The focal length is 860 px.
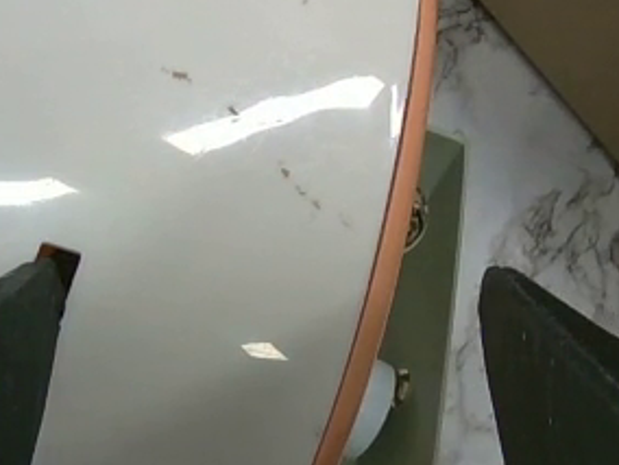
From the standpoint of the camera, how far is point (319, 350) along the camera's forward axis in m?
0.163

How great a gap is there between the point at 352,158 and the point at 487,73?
383mm

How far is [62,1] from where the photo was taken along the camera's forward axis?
0.159 metres

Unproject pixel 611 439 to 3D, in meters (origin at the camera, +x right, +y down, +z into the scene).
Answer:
(0.031, 0.021, 0.089)

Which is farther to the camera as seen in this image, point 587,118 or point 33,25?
point 587,118

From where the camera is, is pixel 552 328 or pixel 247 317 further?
pixel 247 317

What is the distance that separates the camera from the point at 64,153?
0.152m

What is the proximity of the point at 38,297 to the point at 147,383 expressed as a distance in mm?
28

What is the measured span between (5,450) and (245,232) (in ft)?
0.185

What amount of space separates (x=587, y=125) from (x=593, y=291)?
0.110 metres

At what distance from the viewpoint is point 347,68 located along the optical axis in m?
0.173

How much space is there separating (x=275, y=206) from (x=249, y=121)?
17 millimetres

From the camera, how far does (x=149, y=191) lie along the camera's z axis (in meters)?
0.155

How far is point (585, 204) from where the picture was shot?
521mm

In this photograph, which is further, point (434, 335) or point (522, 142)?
point (522, 142)

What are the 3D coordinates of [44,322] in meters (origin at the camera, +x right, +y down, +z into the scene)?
(-0.044, 0.015, 0.143)

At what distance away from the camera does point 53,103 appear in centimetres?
15.3

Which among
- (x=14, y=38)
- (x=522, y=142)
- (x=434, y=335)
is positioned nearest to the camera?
(x=14, y=38)

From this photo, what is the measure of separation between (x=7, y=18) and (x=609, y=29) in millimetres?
394

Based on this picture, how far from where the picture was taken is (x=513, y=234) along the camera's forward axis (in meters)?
0.494

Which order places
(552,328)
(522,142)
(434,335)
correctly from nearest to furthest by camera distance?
(552,328) < (434,335) < (522,142)

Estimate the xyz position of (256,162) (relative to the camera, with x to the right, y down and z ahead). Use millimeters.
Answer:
(-10, -13, 162)

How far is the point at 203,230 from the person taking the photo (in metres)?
0.157
